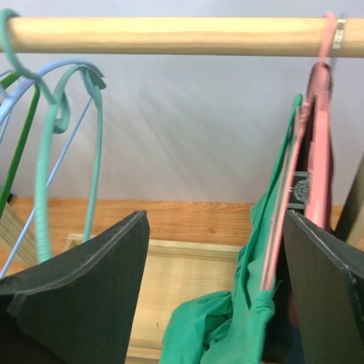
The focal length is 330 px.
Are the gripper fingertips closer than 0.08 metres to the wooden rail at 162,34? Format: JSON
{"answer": false}
